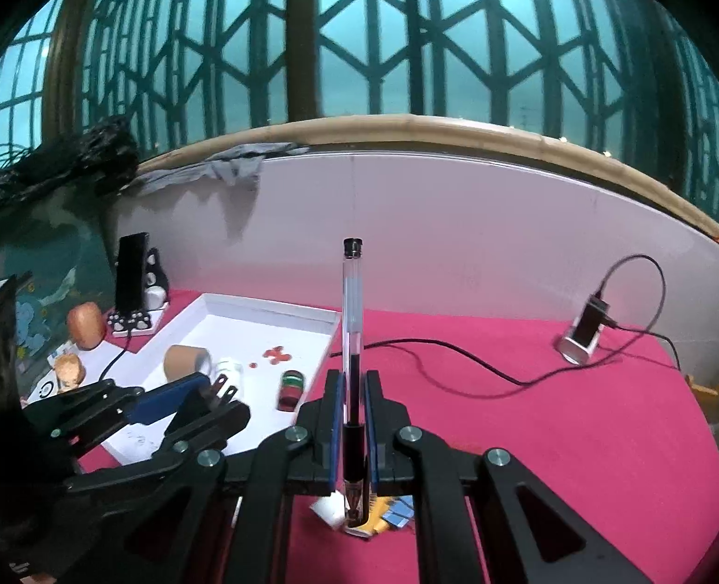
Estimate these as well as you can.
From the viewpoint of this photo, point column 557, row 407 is 27.9 centimeters away.
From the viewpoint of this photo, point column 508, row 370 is 34.4 centimeters away.
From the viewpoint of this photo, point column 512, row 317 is 44.3 centimeters away.
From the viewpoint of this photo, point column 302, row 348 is 38.8 centimeters away.
